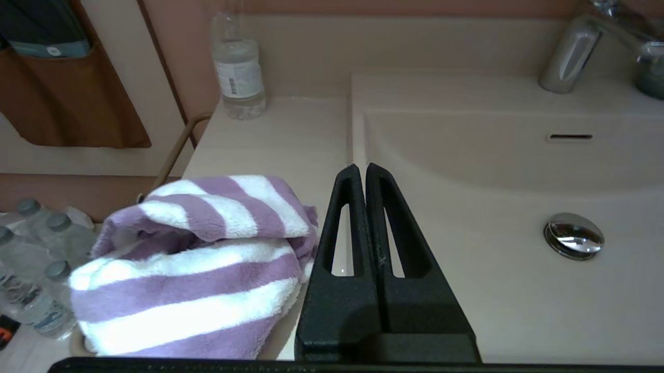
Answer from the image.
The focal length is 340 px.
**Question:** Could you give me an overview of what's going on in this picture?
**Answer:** A black gripper with its fingers close together is held over a pale washbasin and counter. A striped cloth lies crumpled on the left, with a clear bottle standing behind it and several more clear bottles lower down at the left edge. The wall behind is pinkish, and a brown pouch hangs in the upper left corner.

**Question:** Need to know the nearer one: the towel at (197, 264) or the counter at (280, 134). Answer in a sentence.
**Answer:** Between the towel at (197, 264) and the counter at (280, 134), the lens is nearest to the towel.

**Question:** Compare the surface at (497, 273) with the surface at (557, 135): which one is closer to the camera? Answer in a sentence.
**Answer:** Between the surface at (497, 273) and the surface at (557, 135), the one that comes first in depth is the surface at (497, 273).

**Question:** Give me the direct distance from the towel at (197, 264) to the counter at (280, 134). [centimetres] Answer in a sentence.
**Answer:** The towel at (197, 264) and the counter at (280, 134) are 28.8 centimeters apart.

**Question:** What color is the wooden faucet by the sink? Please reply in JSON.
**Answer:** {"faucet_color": "silver", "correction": "The faucet looks like shiny metal, not wood."}

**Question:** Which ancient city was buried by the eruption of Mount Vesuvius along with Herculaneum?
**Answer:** Pompeii

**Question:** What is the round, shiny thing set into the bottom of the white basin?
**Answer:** A drain stopper

